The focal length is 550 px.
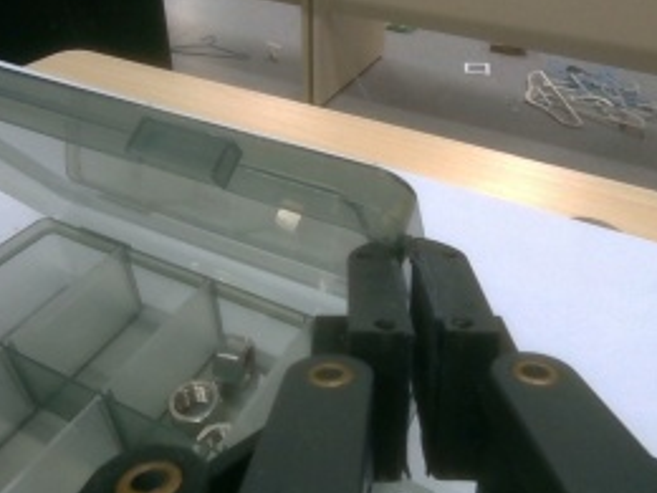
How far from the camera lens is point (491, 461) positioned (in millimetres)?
72

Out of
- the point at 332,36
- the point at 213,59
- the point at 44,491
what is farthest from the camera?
the point at 213,59

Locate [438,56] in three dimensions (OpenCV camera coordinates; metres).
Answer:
(0.448, -0.769, 2.212)

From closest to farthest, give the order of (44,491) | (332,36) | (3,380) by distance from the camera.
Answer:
(44,491)
(3,380)
(332,36)

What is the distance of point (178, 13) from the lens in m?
2.496

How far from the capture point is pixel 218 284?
232 mm

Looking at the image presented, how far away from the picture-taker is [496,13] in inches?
57.40

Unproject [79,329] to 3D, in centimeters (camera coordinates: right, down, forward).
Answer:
(-10.6, 3.6, 23.8)

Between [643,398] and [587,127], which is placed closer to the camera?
[643,398]

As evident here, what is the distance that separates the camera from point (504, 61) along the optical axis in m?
2.179

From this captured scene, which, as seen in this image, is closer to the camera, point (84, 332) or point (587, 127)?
point (84, 332)

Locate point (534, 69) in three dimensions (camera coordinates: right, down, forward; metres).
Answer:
(0.812, -0.696, 2.125)

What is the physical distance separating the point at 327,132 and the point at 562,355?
273 mm

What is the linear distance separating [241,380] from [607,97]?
6.764 feet

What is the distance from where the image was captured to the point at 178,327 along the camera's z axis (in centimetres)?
21.8

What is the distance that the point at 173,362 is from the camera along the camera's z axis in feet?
0.715

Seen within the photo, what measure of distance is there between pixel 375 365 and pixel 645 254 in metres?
0.292

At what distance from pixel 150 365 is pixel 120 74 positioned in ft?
1.368

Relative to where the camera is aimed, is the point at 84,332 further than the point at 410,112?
No

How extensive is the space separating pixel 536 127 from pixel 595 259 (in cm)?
161.0

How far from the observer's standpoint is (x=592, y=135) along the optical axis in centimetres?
173.8

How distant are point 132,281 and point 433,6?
4.877 feet

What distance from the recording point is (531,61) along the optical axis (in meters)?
2.185
